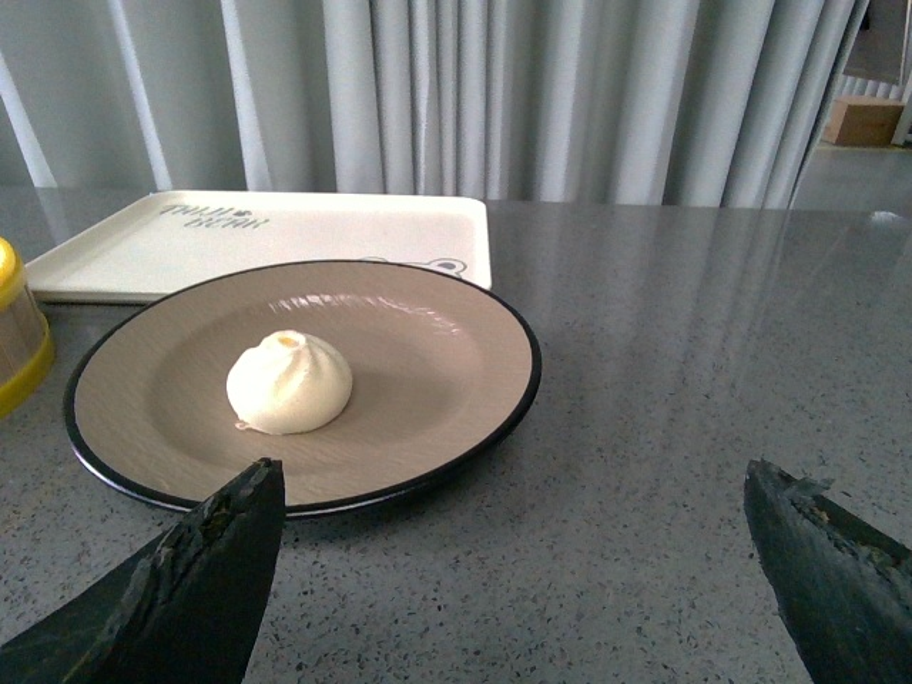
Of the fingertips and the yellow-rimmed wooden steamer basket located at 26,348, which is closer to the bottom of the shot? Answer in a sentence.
The fingertips are nearer the bottom of the shot than the yellow-rimmed wooden steamer basket located at 26,348.
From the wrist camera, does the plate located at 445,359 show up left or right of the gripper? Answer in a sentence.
To grasp the plate located at 445,359, the jaws have to slide left.
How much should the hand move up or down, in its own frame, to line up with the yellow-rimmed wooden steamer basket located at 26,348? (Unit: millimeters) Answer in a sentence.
The up/down offset of the yellow-rimmed wooden steamer basket located at 26,348 from the tool axis, in gripper coordinates, is 94 mm down.
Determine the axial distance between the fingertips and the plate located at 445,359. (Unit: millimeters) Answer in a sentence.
The plate located at 445,359 lies ahead of the gripper tips, along the gripper axis, by 199 mm.
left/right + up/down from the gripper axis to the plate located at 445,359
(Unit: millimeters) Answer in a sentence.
The in-plane displacement from the gripper axis to the plate located at 445,359 amounts to 15 mm left and 96 mm down.
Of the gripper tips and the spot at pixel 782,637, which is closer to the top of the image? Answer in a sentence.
The gripper tips are nearer the top of the image than the spot at pixel 782,637.
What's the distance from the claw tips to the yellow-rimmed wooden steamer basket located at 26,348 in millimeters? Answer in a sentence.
The yellow-rimmed wooden steamer basket is located 346 mm from the end effector's fingertips.
